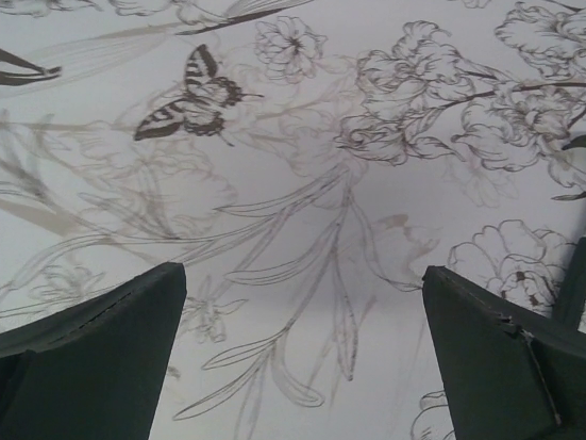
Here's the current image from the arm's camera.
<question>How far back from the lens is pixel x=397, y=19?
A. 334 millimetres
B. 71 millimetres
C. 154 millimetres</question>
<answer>A. 334 millimetres</answer>
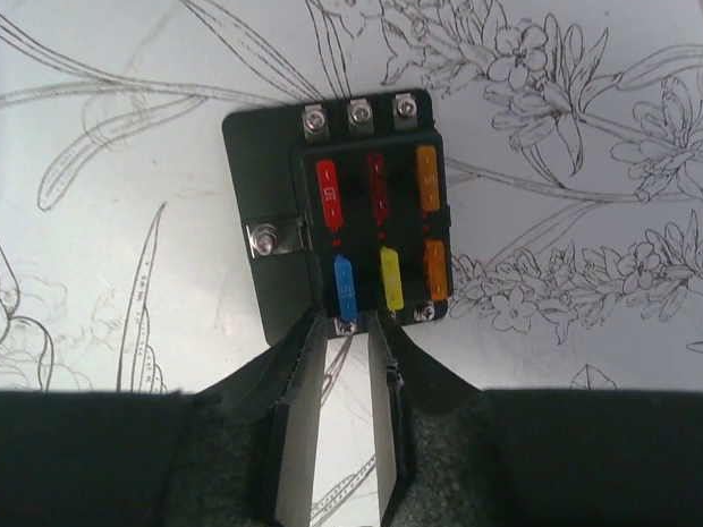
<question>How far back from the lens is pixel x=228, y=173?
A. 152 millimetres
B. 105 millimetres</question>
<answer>A. 152 millimetres</answer>
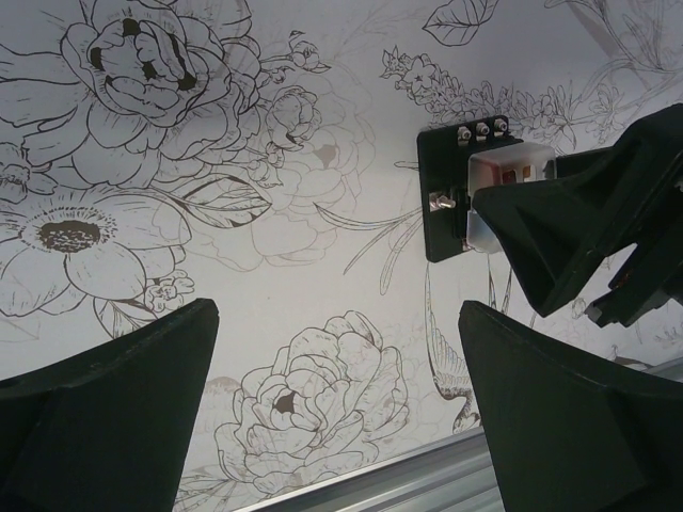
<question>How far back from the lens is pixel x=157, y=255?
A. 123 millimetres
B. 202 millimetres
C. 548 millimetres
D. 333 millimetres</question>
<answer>B. 202 millimetres</answer>
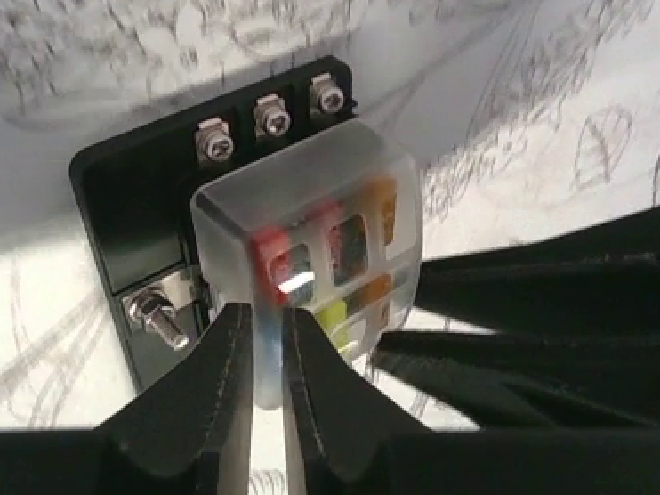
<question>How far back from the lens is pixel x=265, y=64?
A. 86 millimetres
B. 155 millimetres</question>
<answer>B. 155 millimetres</answer>
